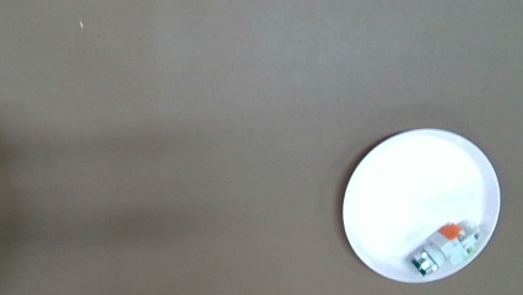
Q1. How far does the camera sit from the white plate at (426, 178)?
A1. 563 mm

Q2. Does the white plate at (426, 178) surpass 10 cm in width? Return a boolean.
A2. true

